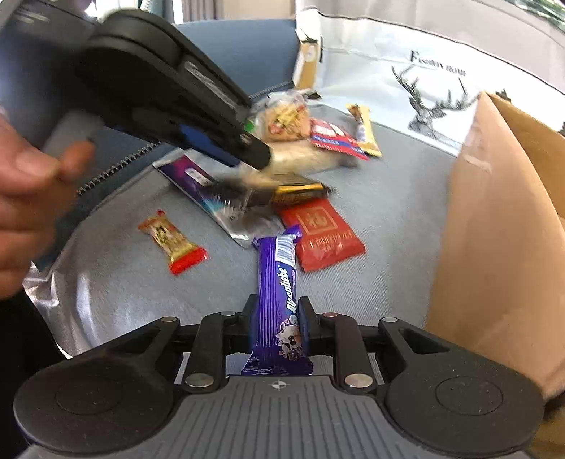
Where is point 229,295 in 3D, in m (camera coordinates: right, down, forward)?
(-0.037, 0.046, 0.183)

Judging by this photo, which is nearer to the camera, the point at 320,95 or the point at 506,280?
the point at 506,280

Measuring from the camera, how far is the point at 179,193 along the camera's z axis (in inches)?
10.25

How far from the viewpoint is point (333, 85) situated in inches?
20.47

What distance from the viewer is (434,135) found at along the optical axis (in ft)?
1.351

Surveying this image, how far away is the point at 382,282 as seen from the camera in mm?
197

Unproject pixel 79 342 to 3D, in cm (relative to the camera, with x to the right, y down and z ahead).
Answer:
(-15.0, 8.2, 14.5)

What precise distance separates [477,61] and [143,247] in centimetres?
64.9

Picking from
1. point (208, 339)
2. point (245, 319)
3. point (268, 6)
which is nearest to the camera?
point (208, 339)

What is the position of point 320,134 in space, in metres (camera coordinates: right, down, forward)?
(0.044, -0.109, 0.296)

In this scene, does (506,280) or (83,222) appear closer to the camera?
(506,280)

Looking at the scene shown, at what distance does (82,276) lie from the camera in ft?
0.590

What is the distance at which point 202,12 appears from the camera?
684 millimetres

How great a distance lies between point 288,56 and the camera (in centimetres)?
43.2

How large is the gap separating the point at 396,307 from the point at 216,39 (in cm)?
38.6

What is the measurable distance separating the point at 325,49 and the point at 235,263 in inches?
21.54

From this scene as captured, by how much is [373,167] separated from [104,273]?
308 mm

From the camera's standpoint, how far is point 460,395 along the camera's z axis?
4.3cm

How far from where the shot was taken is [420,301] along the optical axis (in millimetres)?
184

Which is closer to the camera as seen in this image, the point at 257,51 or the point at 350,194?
the point at 350,194

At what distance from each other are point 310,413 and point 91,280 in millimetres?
210

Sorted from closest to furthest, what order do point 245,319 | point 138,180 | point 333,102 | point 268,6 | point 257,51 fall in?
1. point 245,319
2. point 138,180
3. point 257,51
4. point 333,102
5. point 268,6

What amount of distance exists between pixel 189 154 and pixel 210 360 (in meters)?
0.293
